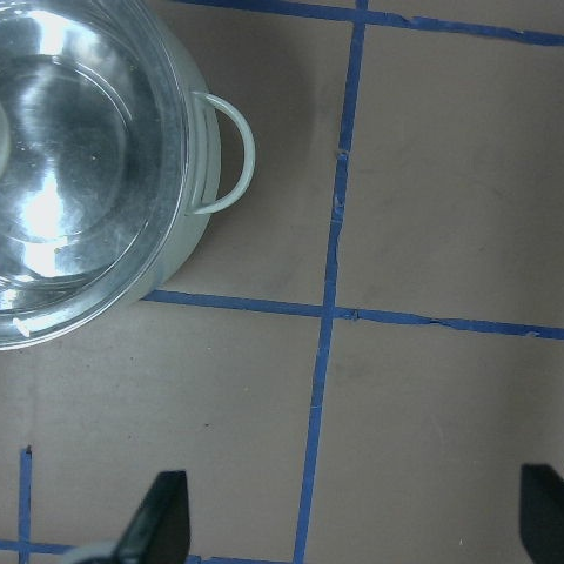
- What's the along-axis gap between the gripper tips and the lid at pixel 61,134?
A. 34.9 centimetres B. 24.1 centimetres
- B. 24.1 centimetres
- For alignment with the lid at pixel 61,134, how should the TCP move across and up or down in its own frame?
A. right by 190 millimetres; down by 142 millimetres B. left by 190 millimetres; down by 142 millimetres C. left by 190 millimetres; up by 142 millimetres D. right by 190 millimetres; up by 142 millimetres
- C. left by 190 millimetres; up by 142 millimetres
